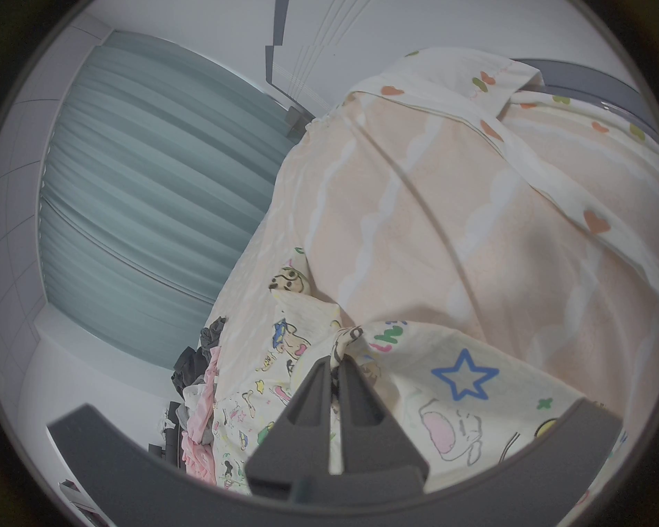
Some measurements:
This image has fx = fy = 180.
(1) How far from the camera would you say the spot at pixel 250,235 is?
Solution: About 54.5 in from the camera.
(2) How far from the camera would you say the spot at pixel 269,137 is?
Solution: About 44.1 in from the camera.
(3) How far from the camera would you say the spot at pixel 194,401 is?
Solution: About 15.5 in from the camera.
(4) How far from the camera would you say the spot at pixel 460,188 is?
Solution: About 4.0 in from the camera.
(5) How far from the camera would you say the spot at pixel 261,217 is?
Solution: About 53.4 in from the camera.
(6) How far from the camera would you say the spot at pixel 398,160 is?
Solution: About 5.3 in from the camera.
